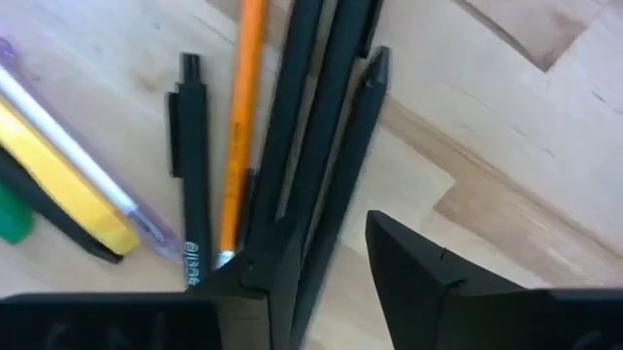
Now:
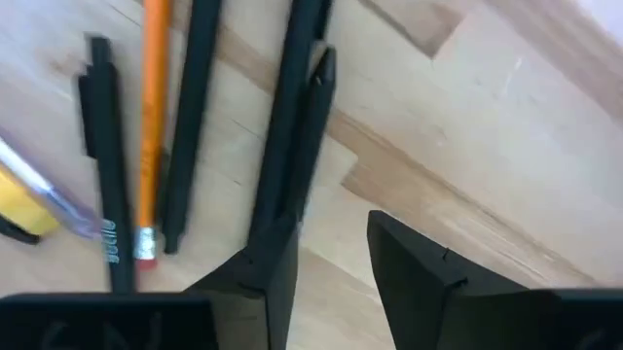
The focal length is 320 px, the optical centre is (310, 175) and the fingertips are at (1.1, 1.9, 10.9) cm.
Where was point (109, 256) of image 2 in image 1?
[189, 278]
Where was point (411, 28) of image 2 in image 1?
[525, 41]
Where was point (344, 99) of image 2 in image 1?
[445, 119]
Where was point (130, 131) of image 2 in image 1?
[219, 153]
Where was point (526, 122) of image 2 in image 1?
out of view
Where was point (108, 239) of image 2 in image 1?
[189, 261]
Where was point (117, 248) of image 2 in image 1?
[198, 270]
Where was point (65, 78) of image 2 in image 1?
[157, 97]
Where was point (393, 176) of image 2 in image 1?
[493, 200]
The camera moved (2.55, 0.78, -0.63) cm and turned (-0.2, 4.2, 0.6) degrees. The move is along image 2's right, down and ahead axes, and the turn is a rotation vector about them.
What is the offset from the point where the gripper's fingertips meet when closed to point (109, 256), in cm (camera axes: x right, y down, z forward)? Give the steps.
In image 1: (189, 278)
Lens distortion: small
Without the rotation = (189, 278) rotated by (0.2, -4.2, -0.6) degrees = (163, 281)
Parallax in x = 163 − 109 = 54 px
Pixels from centre = 163 − 310 = -147 px
Depth = (focal length × move right − pixels from centre × move ahead) / parallax = (320 × 2.55 − (-147) × (-0.63)) / 54 = (816 − 92.61) / 54 = 723.39 / 54 = 13.4 cm
Right of the camera ≈ -8.6 cm
Down from the camera ≈ 3.4 cm
Offset = (right, down, depth) − fingertips = (-8.6, 3.4, 13.4) − (1.1, 1.9, 10.9) = (-9.7, 1.5, 2.5) cm
If I closed now, would that point be between the fingertips? no
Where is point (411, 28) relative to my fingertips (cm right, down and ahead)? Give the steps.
In image 1: (525, 41)
Lens distortion: small
Without the rotation = (525, 41) rotated by (0.2, -4.2, -0.6) degrees = (491, 44)
Parallax in x = 491 − 411 = 80 px
Pixels from centre = 491 − 310 = 181 px
Depth = (focal length × move right − pixels from centre × move ahead) / parallax = (320 × 2.55 − 181 × (-0.63)) / 80 = (816 − (-114.03)) / 80 = 930.03 / 80 = 11.6 cm
Right of the camera = (x − centre x) × depth / focal length = (411 − 310) × 11.6 / 320 = 3.7 cm
Down from the camera = (y − centre y) × depth / focal length = (28 − 175) × 11.6 / 320 = -5.3 cm
Offset = (right, down, depth) − fingertips = (3.7, -5.3, 11.6) − (1.1, 1.9, 10.9) = (2.6, -7.2, 0.7) cm
If I closed now, would that point be between the fingertips? no
